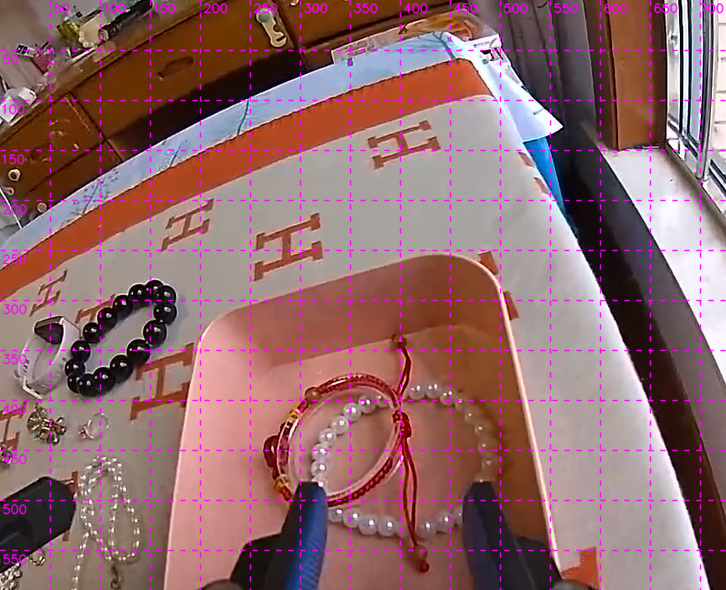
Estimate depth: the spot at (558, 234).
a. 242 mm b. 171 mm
a
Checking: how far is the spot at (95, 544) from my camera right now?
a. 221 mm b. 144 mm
a
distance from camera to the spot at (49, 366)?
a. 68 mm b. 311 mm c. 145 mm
b
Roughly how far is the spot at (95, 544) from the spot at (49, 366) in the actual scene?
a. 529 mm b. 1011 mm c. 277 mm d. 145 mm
d
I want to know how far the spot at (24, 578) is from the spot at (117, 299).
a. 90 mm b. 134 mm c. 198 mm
c
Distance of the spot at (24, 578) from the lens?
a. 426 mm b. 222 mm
b
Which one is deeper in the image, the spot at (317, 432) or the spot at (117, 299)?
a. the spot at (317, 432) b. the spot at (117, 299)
b
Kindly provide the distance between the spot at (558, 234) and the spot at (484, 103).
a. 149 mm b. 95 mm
a
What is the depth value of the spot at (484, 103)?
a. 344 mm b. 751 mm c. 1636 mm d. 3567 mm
a
